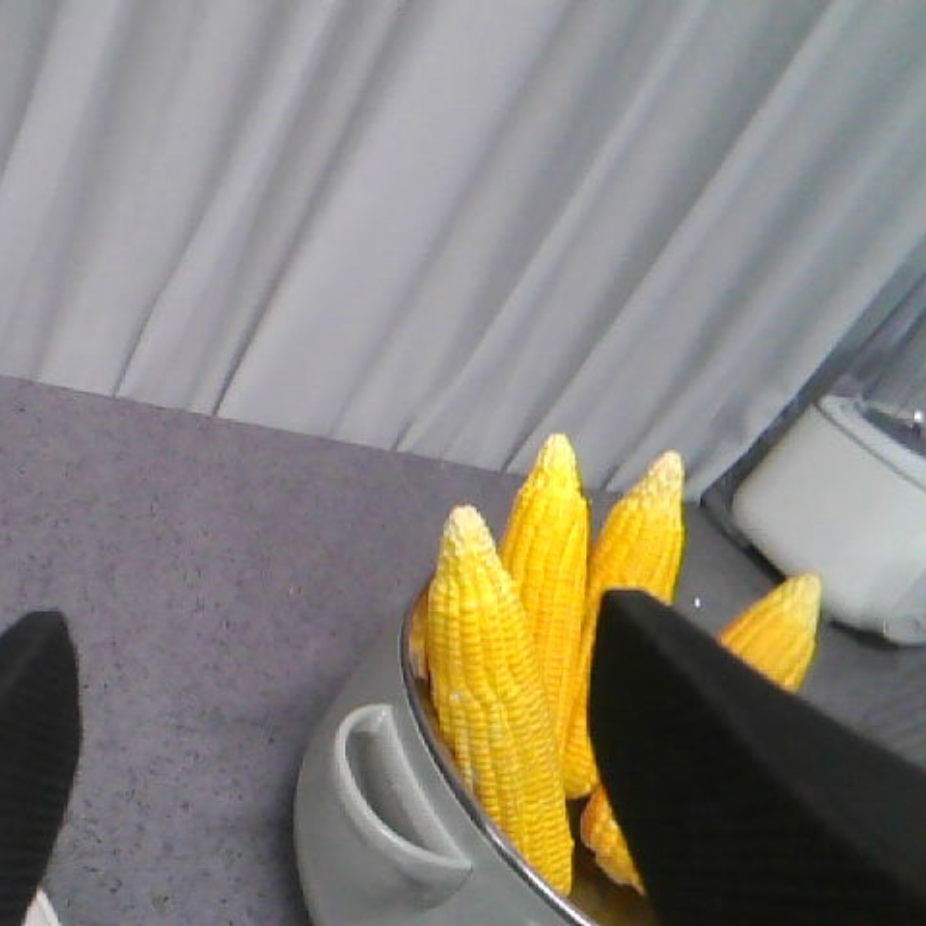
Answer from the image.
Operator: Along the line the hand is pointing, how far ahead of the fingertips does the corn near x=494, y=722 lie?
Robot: Something like 8.0 in.
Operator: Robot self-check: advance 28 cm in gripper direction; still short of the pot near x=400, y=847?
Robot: no
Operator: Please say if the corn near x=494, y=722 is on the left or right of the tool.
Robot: Hmm, right.
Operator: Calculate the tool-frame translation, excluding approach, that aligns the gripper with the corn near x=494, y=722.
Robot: It's 2.7 in right and 6.9 in down in the gripper's frame.
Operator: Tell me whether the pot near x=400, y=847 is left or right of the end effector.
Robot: My answer: right.
